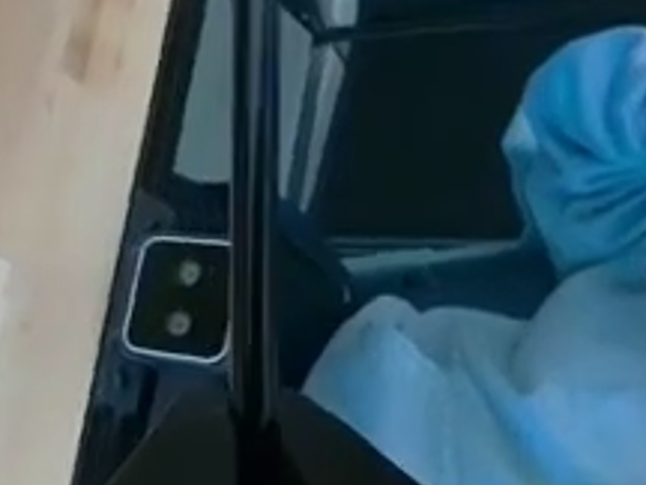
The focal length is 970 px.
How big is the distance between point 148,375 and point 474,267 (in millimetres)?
886

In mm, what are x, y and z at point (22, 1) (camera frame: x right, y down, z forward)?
(-99, -79, 308)

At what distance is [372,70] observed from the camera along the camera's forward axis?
7.306ft

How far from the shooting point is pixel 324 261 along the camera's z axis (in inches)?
38.43

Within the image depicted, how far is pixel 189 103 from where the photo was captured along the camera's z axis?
394mm

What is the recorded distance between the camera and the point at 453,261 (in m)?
1.217

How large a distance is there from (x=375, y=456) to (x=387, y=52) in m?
2.188

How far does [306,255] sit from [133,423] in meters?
0.610

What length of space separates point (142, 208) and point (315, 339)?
0.526m

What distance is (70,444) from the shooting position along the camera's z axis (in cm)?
33.2

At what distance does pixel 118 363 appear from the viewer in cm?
34.6

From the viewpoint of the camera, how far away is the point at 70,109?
1.079 ft

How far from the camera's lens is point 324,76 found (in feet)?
7.221

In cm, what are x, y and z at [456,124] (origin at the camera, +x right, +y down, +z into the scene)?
(25.9, -24.1, 208.0)

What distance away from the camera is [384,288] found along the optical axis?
4.028 feet

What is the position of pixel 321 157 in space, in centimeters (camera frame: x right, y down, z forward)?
(-1.4, -18.6, 217.8)
